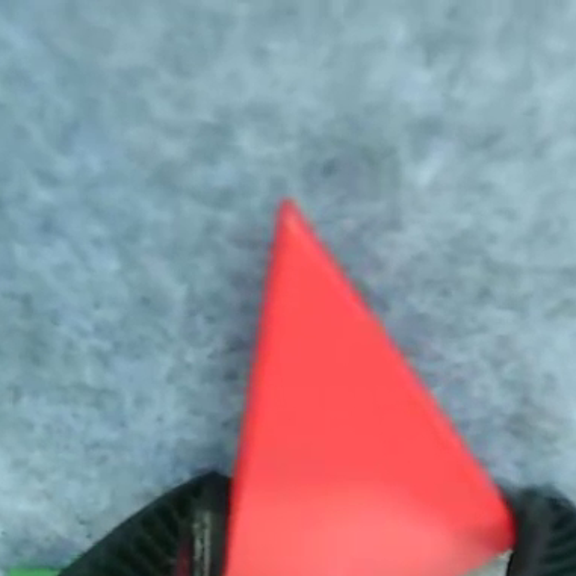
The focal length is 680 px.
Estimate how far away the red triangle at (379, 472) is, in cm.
10.4
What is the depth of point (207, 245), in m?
0.10
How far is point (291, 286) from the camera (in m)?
0.09
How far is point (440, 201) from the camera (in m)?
0.09
